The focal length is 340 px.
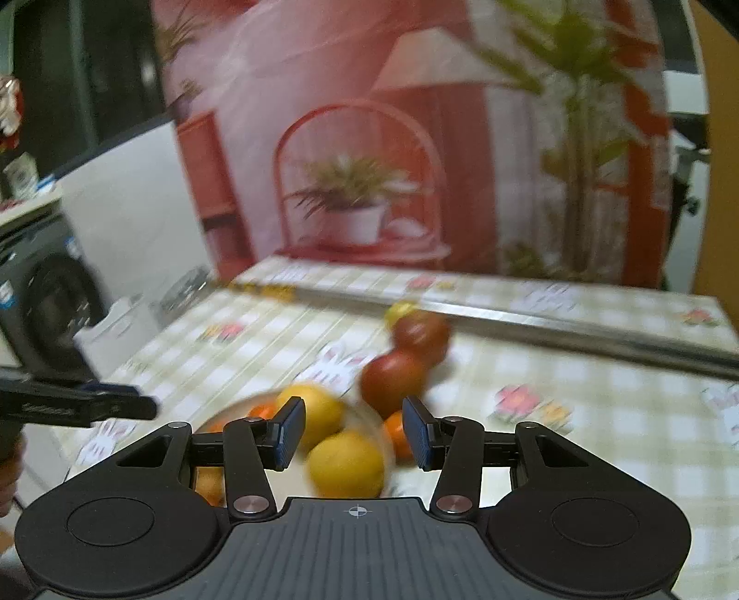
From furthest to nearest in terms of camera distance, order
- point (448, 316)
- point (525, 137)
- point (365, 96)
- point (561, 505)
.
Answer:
point (365, 96)
point (525, 137)
point (448, 316)
point (561, 505)

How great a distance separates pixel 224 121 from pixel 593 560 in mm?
981

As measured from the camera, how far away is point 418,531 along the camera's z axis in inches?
1.94

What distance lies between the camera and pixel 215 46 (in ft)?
2.041

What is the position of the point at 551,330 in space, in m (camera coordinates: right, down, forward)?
(0.220, 0.009, 0.341)

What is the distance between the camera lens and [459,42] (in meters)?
0.466

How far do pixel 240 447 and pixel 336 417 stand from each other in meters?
0.204

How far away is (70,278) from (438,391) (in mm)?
1555

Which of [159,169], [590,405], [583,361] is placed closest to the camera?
[590,405]

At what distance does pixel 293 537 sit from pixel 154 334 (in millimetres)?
1404

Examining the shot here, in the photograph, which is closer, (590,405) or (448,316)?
(590,405)

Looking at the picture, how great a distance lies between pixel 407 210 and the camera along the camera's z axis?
724mm

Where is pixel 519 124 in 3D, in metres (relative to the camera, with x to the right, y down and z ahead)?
(0.312, -0.374, 0.519)

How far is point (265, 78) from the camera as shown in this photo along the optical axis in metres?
0.645

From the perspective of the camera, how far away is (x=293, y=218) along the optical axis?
2.775 feet

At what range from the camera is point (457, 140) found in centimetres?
59.1

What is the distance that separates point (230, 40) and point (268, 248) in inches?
23.60

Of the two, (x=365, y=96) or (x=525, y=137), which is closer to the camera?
(x=525, y=137)

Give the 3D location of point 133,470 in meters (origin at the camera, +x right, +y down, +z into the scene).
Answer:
(-0.048, 0.032, 0.058)

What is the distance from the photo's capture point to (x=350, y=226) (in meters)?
0.801

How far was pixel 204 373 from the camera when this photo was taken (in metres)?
0.432

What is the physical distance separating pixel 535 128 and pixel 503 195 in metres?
0.160

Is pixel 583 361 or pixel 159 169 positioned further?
pixel 159 169
